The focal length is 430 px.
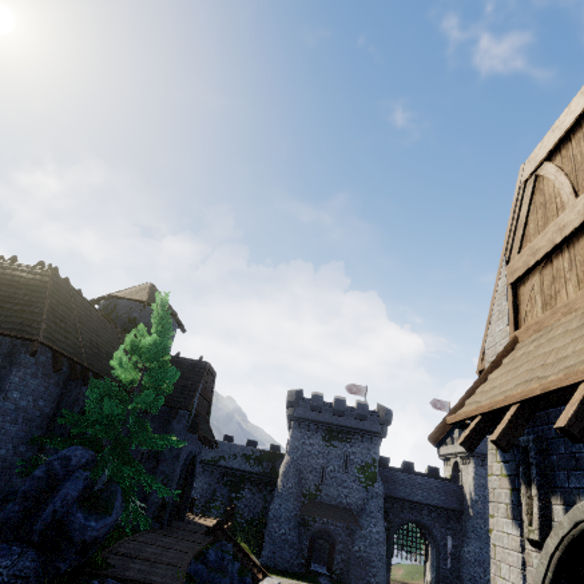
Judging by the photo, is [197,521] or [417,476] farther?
[417,476]

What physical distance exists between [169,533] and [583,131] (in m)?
23.3

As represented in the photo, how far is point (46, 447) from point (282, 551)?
116 ft

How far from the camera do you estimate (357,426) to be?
4883cm

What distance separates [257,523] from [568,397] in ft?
165

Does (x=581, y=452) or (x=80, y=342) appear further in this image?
(x=80, y=342)

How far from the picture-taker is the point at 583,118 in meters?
5.98

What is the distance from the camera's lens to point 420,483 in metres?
49.9

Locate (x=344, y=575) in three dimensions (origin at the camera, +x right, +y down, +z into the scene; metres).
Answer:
(4.94, 27.55, 44.01)

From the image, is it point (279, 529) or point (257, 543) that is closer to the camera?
point (279, 529)

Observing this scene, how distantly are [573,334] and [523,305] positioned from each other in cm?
216

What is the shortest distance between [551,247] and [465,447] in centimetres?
303

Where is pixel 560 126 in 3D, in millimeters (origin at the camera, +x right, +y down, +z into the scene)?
(3980, -2482, 6384)

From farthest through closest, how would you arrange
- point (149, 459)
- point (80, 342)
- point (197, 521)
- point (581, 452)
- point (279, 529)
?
1. point (279, 529)
2. point (197, 521)
3. point (149, 459)
4. point (80, 342)
5. point (581, 452)

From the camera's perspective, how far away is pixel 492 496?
694cm

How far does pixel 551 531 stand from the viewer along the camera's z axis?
214 inches

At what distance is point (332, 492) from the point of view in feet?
153

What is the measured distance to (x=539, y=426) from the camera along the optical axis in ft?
19.7

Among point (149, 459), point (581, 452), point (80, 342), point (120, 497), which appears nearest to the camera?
point (581, 452)

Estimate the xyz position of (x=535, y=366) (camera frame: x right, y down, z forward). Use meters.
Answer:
(2.90, 0.88, 5.33)

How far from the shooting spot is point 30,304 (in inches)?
576

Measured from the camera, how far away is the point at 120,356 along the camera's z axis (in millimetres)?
16202

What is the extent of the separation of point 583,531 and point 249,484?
49538mm
